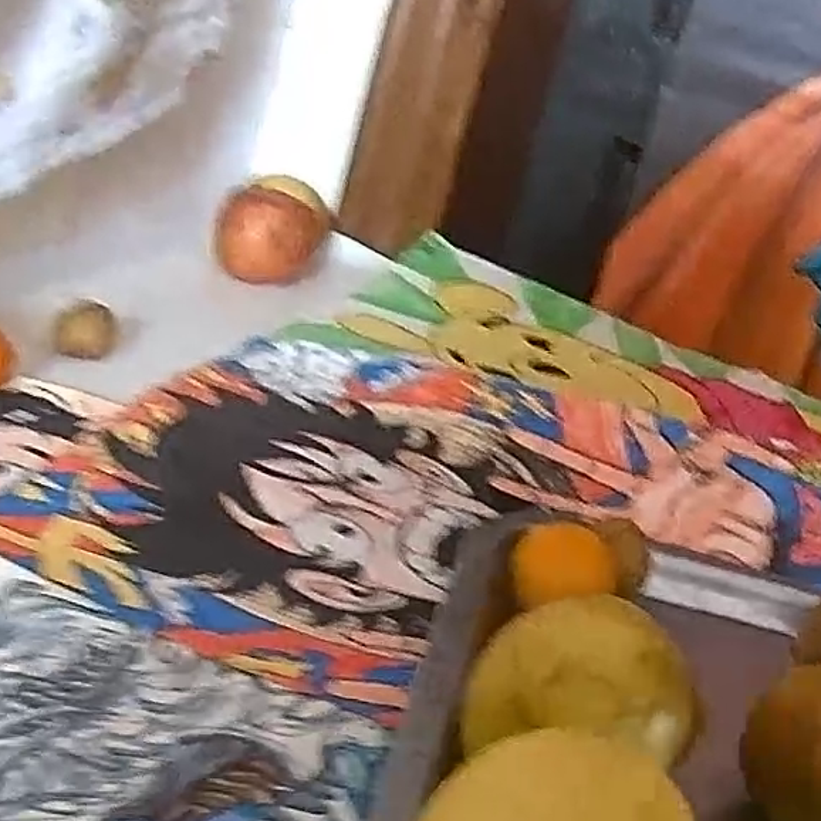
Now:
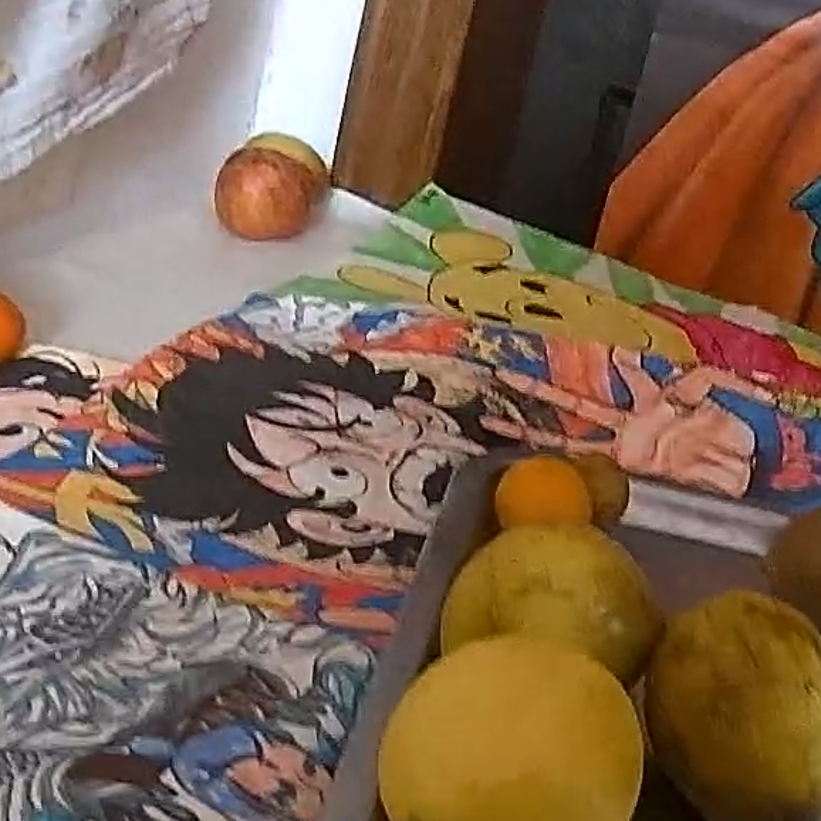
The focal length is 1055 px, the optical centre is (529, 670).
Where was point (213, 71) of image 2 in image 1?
[216, 107]
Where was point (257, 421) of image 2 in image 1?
[256, 471]
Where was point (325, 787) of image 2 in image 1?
out of view
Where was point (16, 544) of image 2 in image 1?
out of view
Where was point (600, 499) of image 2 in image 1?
[622, 569]
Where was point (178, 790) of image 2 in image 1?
out of view
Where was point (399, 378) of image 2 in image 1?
[404, 432]
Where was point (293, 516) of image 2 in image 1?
[295, 576]
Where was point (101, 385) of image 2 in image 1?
[92, 426]
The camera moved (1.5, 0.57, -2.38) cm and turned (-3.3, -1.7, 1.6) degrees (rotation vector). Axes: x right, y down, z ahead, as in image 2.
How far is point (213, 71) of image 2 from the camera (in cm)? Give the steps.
Match in image 1: (216, 107)
Lens distortion: too large to triangulate
Depth by eye ≈ 58.6 cm
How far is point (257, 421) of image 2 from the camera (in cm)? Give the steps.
Match in image 1: (256, 471)
Lens distortion: too large to triangulate
Depth by eye ≈ 38.6 cm
